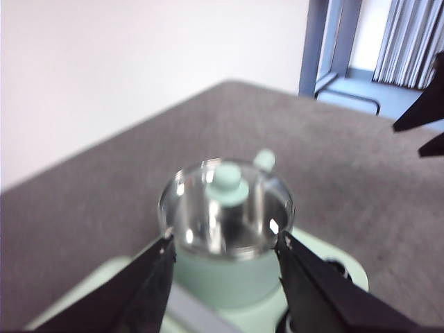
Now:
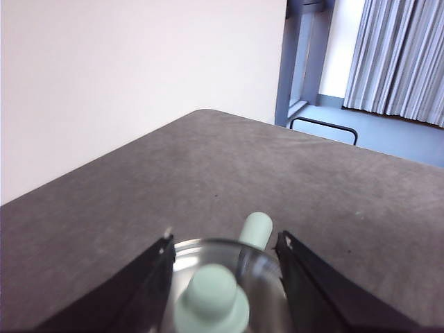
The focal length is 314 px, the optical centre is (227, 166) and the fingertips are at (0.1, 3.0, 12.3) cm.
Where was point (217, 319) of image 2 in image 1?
[228, 190]
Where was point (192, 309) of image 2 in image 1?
[215, 186]
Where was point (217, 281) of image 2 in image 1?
[229, 171]
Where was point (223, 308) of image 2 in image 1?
[232, 184]
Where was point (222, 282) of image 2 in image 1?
[232, 172]
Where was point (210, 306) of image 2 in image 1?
[225, 182]
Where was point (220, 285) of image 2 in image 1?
[231, 173]
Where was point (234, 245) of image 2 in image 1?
[246, 164]
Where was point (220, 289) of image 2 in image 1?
[231, 175]
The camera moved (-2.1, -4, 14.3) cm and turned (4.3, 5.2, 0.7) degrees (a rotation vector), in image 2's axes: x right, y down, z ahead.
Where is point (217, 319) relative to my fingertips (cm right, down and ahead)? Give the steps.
In image 1: (228, 190)
Lens distortion: small
With the camera's turn undone = (228, 190) rotated by (-4.3, -5.2, -0.7) degrees = (200, 214)
Parallax in y = 214 - 319 = -105 px
Pixels from centre = 214 - 166 = 48 px
Depth = (focal length · move down - pixels from centre · move ahead) / parallax = (314 · (-4) - 48 · 14.3) / (-105) = (-1256 - 686.4) / (-105) = -1942.4 / (-105) = 18.5 cm
Right of the camera = (x - centre x) · depth / focal length = (217 - 227) · 18.5 / 314 = -0.6 cm
Down from the camera = (y - centre y) · depth / focal length = (319 - 166) · 18.5 / 314 = 9.0 cm
From the fingertips = (right, down, depth) - fingertips = (-0.6, 9.0, 18.5) - (0.1, 3.0, 12.3) = (-0.7, 6.0, 6.2) cm
Between the fingers? no
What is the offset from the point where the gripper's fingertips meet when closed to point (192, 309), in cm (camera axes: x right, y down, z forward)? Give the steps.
In image 1: (215, 186)
Lens distortion: small
With the camera's turn undone = (215, 186) rotated by (-4.3, -5.2, -0.7) degrees = (186, 210)
Parallax in y = 210 - 309 = -99 px
Pixels from centre = 210 - 166 = 44 px
Depth = (focal length · move down - pixels from centre · move ahead) / parallax = (314 · (-4) - 44 · 14.3) / (-99) = (-1256 - 629.2) / (-99) = -1885.2 / (-99) = 19.0 cm
Right of the camera = (x - centre x) · depth / focal length = (192 - 227) · 19.0 / 314 = -2.1 cm
Down from the camera = (y - centre y) · depth / focal length = (309 - 166) · 19.0 / 314 = 8.7 cm
From the fingertips = (right, down, depth) - fingertips = (-2.1, 8.7, 19.0) - (0.1, 3.0, 12.3) = (-2.2, 5.7, 6.7) cm
Between the fingers? no
